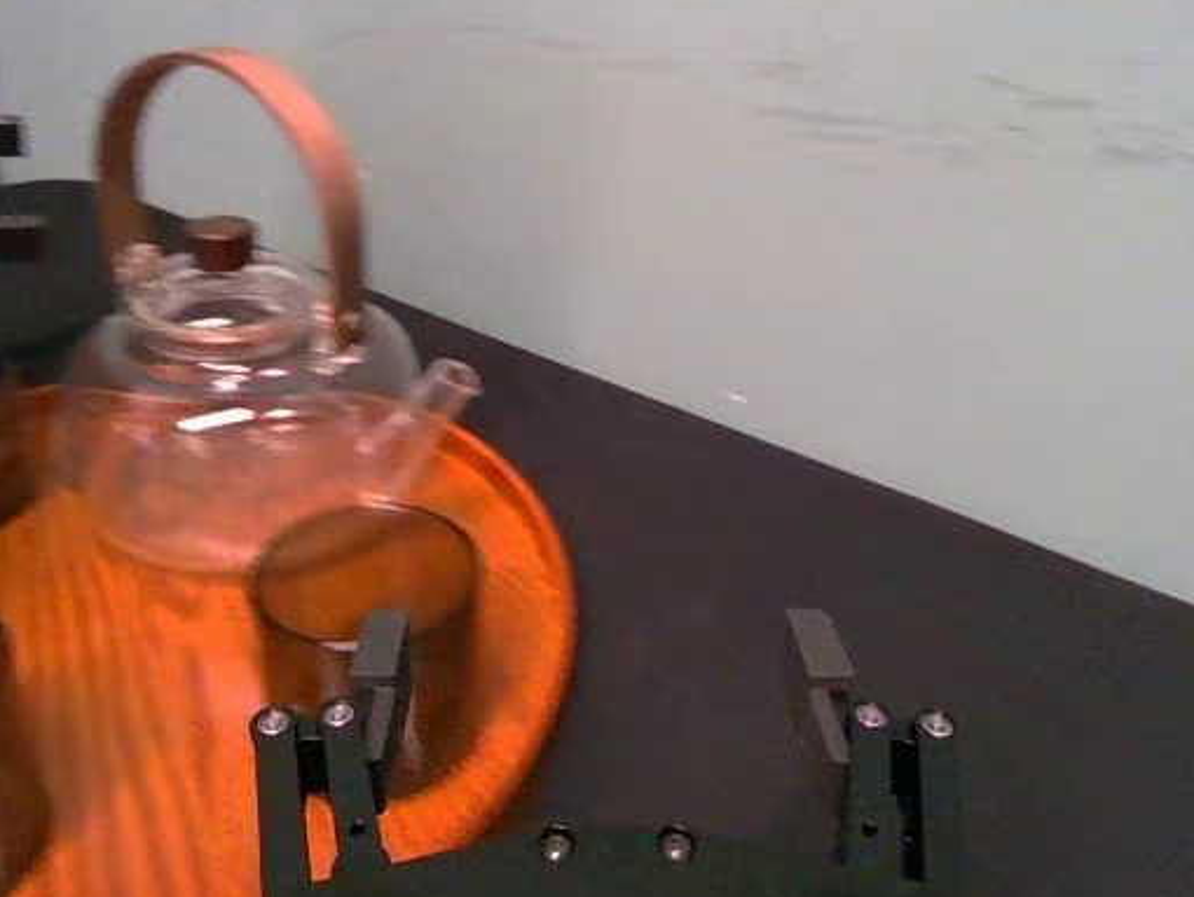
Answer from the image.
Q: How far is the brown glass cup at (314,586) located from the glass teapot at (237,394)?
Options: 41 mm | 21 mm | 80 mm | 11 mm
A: 80 mm
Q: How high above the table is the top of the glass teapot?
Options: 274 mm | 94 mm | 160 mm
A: 160 mm
